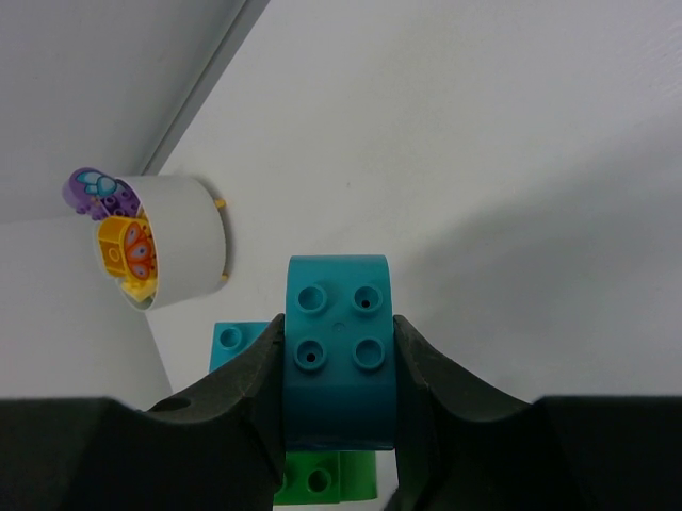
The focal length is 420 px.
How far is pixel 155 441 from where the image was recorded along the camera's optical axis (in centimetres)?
4.4

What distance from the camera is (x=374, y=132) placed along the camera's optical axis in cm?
31.9

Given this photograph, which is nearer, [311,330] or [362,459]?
[311,330]

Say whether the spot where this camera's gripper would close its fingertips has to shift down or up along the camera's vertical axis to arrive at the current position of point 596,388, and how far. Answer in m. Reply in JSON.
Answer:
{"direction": "down", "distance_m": 0.053}

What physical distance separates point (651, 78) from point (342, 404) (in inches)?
8.48

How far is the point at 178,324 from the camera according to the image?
627 millimetres

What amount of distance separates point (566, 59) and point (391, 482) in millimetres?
355

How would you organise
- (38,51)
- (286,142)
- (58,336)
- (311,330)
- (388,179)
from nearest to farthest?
(311,330), (388,179), (286,142), (38,51), (58,336)

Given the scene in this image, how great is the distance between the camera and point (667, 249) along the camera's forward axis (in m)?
0.210

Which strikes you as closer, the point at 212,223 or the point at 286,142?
the point at 286,142

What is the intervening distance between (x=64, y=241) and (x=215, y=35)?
0.512m

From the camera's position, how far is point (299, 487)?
0.154m

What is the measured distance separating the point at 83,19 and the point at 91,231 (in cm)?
48.4

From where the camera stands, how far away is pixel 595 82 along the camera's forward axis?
218mm

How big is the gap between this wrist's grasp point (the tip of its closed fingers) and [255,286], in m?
0.334

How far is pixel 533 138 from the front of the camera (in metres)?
0.244

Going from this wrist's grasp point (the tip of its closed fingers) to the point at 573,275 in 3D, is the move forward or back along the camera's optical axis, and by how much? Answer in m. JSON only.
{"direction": "forward", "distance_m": 0.094}

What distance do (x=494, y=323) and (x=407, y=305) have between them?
7.0 cm

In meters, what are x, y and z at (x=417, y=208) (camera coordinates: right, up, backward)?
(0.052, 0.037, -0.306)

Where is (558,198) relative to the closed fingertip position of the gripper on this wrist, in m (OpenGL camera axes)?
(0.125, 0.058, -0.092)

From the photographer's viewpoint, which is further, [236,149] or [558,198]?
[236,149]

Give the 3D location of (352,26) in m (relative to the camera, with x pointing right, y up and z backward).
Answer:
(0.005, 0.176, -0.315)

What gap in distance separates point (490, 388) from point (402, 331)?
0.043 metres

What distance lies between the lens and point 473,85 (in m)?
0.261

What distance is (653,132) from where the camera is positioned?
20.5 centimetres

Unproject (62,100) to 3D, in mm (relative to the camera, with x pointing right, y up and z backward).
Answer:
(-337, 187, -492)

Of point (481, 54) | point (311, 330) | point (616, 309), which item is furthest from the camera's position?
point (481, 54)
